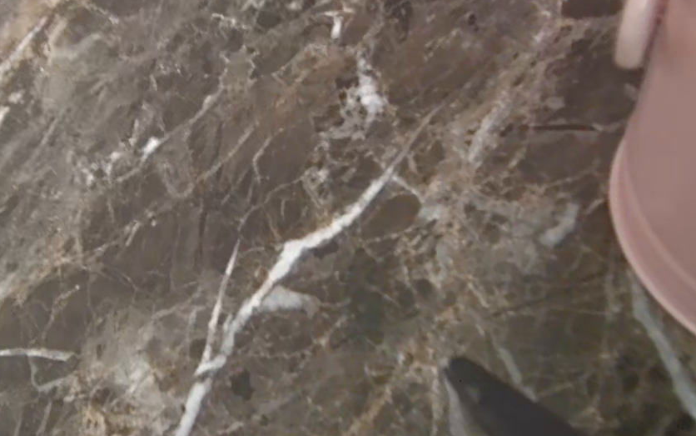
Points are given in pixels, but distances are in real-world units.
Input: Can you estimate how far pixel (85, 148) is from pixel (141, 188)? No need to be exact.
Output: Roughly 46mm.
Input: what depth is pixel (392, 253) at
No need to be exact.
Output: Close to 202mm.
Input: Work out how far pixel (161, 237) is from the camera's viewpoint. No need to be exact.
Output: Its depth is about 222mm.
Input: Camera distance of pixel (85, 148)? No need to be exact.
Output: Roughly 252mm from the viewpoint.
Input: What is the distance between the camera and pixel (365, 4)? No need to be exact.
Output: Estimated at 262mm.
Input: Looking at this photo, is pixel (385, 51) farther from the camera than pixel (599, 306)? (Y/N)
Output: Y
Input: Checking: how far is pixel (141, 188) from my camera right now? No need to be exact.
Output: The depth is 234mm.
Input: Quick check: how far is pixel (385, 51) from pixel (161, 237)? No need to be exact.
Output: Looks like 119mm.
